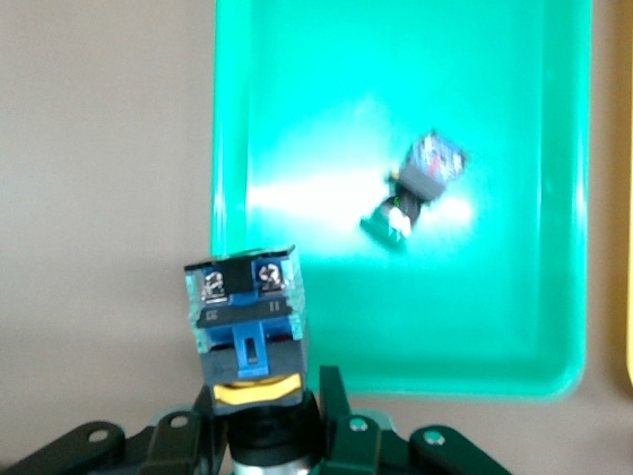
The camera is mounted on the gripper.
* **farther one between pixel (27, 250) and the small push-button switch near (244, 314):** pixel (27, 250)
* **pixel (25, 129) range from camera (centimeters):** 33
* **lens-to-pixel (334, 232) distance (centimeters):** 32
